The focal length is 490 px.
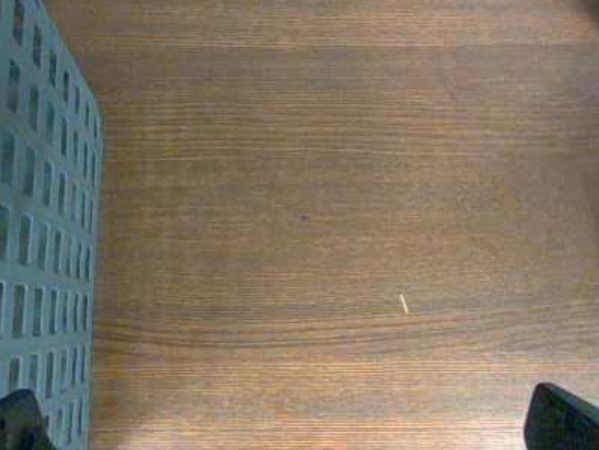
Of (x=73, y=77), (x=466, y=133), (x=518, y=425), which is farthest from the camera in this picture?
(x=466, y=133)

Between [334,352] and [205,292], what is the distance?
119mm

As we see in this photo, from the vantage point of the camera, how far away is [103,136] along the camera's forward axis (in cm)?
43.8

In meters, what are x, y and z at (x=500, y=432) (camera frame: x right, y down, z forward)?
(0.164, 0.169, 0.395)

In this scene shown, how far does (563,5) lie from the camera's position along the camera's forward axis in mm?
472

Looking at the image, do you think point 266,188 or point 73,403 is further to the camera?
point 266,188

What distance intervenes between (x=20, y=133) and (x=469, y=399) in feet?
1.230

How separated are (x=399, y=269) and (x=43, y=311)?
0.897 ft

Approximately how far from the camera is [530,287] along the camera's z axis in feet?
1.373

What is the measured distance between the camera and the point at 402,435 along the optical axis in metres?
0.393

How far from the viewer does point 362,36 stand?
0.463 m

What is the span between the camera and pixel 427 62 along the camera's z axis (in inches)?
18.06

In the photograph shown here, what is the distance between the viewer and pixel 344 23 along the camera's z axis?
1.528 ft

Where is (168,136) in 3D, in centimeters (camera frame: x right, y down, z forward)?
(-11.8, -7.9, 44.2)

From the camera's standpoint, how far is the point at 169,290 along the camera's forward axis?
414 millimetres

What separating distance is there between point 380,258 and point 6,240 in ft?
0.928

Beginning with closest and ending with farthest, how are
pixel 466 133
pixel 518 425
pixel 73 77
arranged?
1. pixel 73 77
2. pixel 518 425
3. pixel 466 133

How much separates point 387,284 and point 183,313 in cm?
17.4

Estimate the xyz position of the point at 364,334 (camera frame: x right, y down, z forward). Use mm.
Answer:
(54, 92, 409)

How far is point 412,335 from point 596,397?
15.9 centimetres

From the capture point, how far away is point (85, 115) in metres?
0.383

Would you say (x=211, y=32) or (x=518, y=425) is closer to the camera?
(x=518, y=425)

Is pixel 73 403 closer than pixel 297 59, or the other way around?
pixel 73 403
